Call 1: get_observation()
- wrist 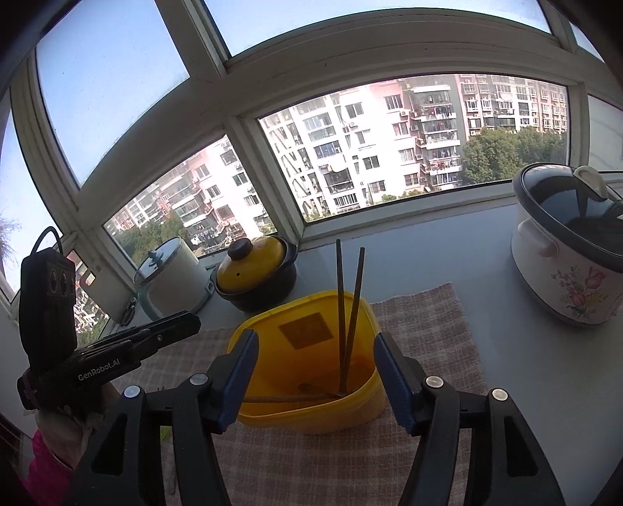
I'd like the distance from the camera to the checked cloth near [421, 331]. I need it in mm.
~308 mm.
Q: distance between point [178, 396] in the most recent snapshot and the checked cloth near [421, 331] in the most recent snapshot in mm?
~317 mm.
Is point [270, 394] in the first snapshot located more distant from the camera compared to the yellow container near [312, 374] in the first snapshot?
No.
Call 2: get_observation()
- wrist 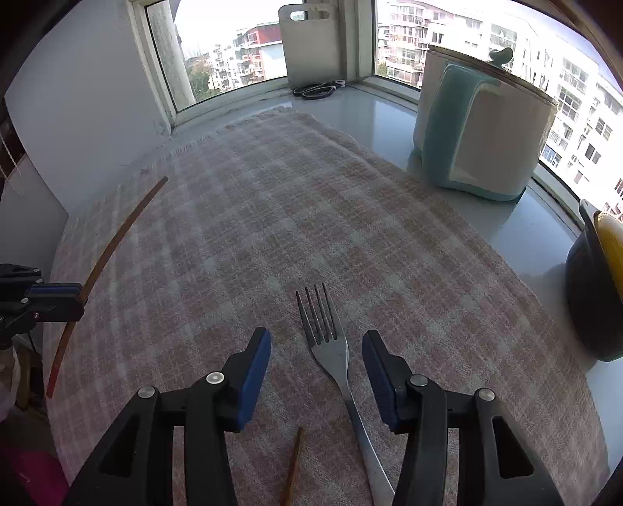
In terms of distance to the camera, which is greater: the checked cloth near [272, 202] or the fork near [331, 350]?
The checked cloth.
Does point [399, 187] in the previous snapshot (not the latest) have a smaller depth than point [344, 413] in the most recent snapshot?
No.
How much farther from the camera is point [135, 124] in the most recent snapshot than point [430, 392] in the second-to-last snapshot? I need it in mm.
237 mm.
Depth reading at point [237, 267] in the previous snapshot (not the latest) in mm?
~419 mm.
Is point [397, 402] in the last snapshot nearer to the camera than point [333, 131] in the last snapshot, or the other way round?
Point [397, 402] in the last snapshot.
